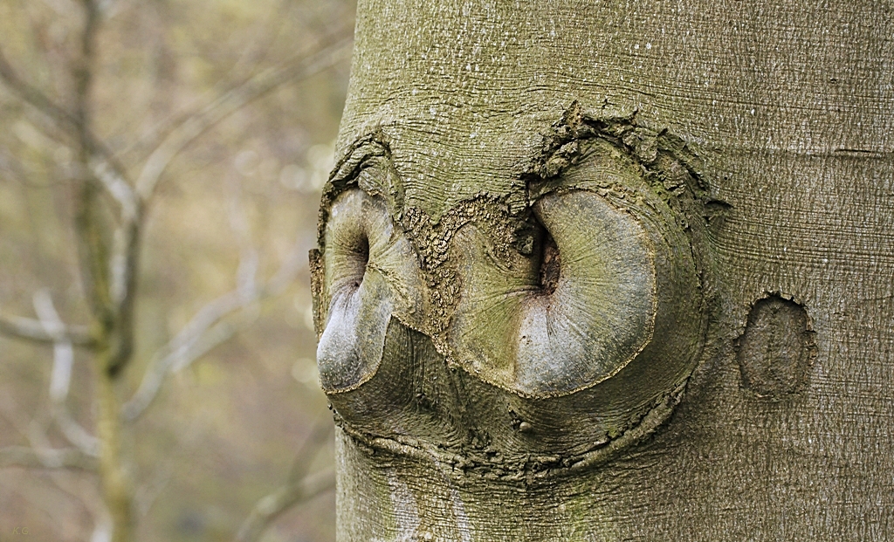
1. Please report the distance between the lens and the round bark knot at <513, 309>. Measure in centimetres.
74.6 centimetres.
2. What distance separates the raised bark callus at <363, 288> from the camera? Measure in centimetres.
78.1 centimetres.
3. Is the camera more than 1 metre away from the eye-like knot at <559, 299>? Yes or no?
No.
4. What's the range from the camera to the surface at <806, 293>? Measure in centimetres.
75.1 centimetres.
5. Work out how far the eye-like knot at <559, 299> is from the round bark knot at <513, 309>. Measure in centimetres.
2.9 centimetres.
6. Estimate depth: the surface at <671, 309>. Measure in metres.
0.719 metres.
